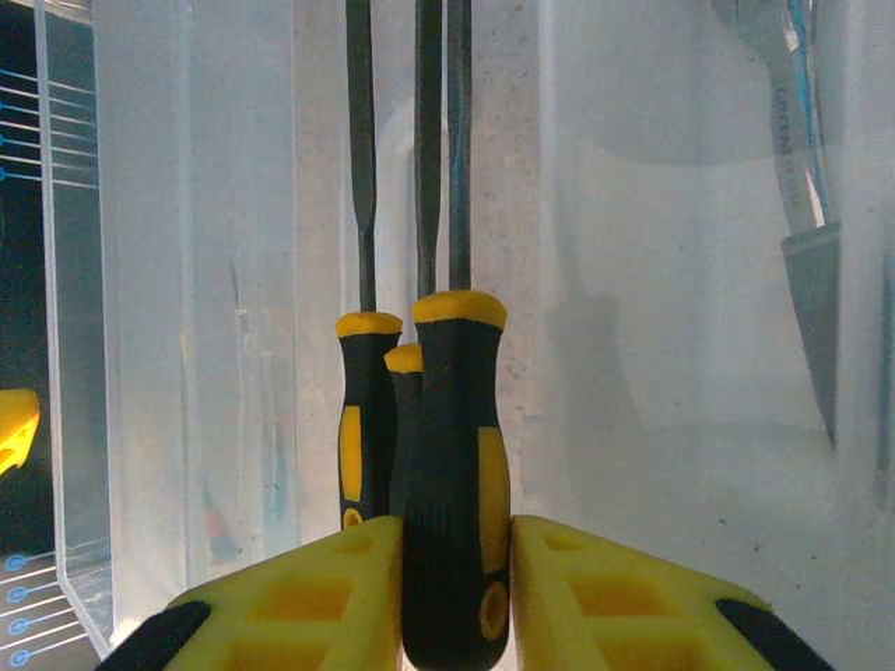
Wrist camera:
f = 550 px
How big is the sideways gap from the hand to the silver wrench at (x=804, y=210), and which way?
A: left by 8.8 cm
B: right by 8.8 cm
B
Work out how far the gripper fingertips are from the screwdriver at (x=455, y=475).
1.3 cm.
fingertips to the silver wrench at (x=804, y=210), forward component along the gripper's axis only?
A: 12.5 cm
B: 3.9 cm
C: 7.0 cm
D: 2.2 cm
C
How far is the silver wrench at (x=804, y=210) displaced vertically from the end effector's aim, in the end effector frame?
A: up by 4.1 cm
B: down by 4.1 cm
A
